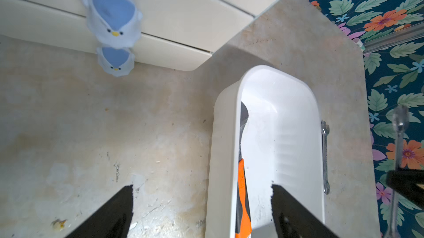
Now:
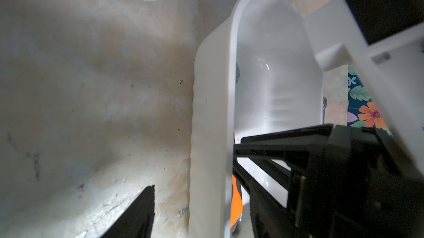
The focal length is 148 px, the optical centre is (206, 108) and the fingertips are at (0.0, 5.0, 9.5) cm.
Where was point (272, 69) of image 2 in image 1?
[279, 111]
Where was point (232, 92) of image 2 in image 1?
[238, 134]
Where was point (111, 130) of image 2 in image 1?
[158, 153]
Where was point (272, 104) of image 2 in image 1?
[279, 139]
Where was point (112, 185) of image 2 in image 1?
[155, 192]
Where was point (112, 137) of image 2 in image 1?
[158, 158]
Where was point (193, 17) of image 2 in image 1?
[214, 76]
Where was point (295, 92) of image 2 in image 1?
[297, 130]
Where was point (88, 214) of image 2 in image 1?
[139, 210]
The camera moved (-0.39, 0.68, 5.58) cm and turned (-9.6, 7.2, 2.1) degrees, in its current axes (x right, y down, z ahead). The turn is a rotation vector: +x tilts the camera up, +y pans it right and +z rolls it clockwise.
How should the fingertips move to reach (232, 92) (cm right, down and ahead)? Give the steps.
Match in image 1: (238, 134)
Lens distortion: small, but non-square pixels can throw off triangulation
Estimated depth ~ 9.1 cm
Right of the camera = (x - centre x) * depth / focal length = (232 - 206) * 9.1 / 148 = 1.6 cm
Down from the camera = (y - centre y) * depth / focal length = (92 - 108) * 9.1 / 148 = -1.0 cm
Offset = (right, down, depth) - fingertips = (1.6, -1.0, 9.1) - (0.0, 5.0, 9.5) = (1.6, -6.0, -0.4) cm
Would the fingertips close on that exact spot? no
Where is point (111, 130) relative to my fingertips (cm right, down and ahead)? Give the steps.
Match in image 1: (158, 153)
Lens distortion: small
Without the rotation = (158, 153) rotated by (9.6, -7.2, -2.1) degrees = (140, 131)
Disparity in x = 140 - 111 = 29 px
Pixels from centre = 140 - 206 = -66 px
Depth = (focal length * move right - pixels from centre * move ahead) / disparity = (148 * (-0.39) - (-66) * 5.58) / 29 = (-57.72 - (-368.28)) / 29 = 310.56 / 29 = 10.7 cm
Right of the camera = (x - centre x) * depth / focal length = (111 - 206) * 10.7 / 148 = -6.9 cm
Down from the camera = (y - centre y) * depth / focal length = (130 - 108) * 10.7 / 148 = 1.6 cm
Offset = (right, down, depth) - fingertips = (-6.9, 1.6, 10.7) - (0.0, 5.0, 9.5) = (-6.9, -3.4, 1.2) cm
Would the fingertips close on that exact spot? no
